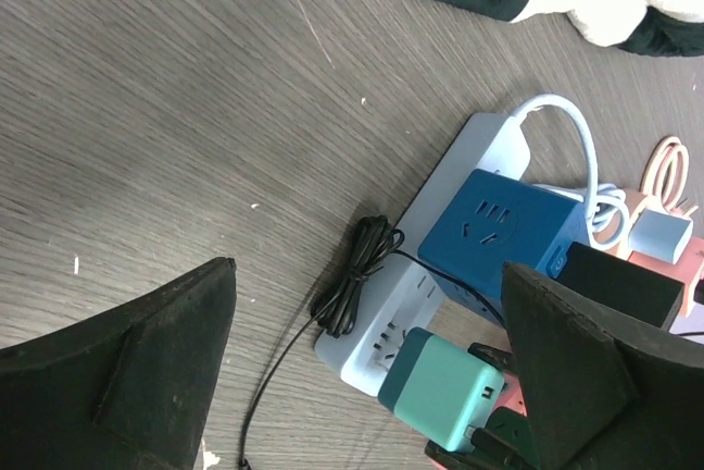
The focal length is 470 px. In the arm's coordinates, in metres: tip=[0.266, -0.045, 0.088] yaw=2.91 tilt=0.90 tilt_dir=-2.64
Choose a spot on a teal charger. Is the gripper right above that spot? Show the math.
Teal charger: at (440, 391)
Spot straight below the gripper: (248, 212)
Offset right in the image ≈ 0.045 m
Offset up in the image ≈ -0.075 m
Image right, in the arm's axes = (cos(yaw), sin(yaw)) = (cos(2.91), sin(2.91)) = (-0.973, 0.230)
Image up, in the arm's axes = (-sin(yaw), cos(yaw)) = (-0.230, -0.973)
Move = offset right * image right + offset up * image up = 0.045 * (-0.973, 0.230) + (-0.075) * (-0.230, -0.973) = (-0.027, 0.083) m
New position = tip + move = (0.266, -0.045) + (-0.027, 0.083) = (0.239, 0.038) m
Distance to move = sqrt((-0.027)^2 + 0.083^2) = 0.087 m
Lined up (within 0.02 m)? 0.087 >= 0.02, so no
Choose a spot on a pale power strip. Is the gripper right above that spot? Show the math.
Pale power strip: at (402, 298)
Spot straight below the gripper: (248, 212)
Offset right in the image ≈ 0.069 m
Offset up in the image ≈ -0.057 m
Image right, in the arm's axes = (cos(yaw), sin(yaw)) = (cos(2.91), sin(2.91)) = (-0.973, 0.230)
Image up, in the arm's axes = (-sin(yaw), cos(yaw)) = (-0.230, -0.973)
Move = offset right * image right + offset up * image up = 0.069 * (-0.973, 0.230) + (-0.057) * (-0.230, -0.973) = (-0.054, 0.071) m
New position = tip + move = (0.266, -0.045) + (-0.054, 0.071) = (0.212, 0.026) m
Distance to move = sqrt((-0.054)^2 + 0.071^2) = 0.089 m
Lined up (within 0.02 m)? 0.089 >= 0.02, so no
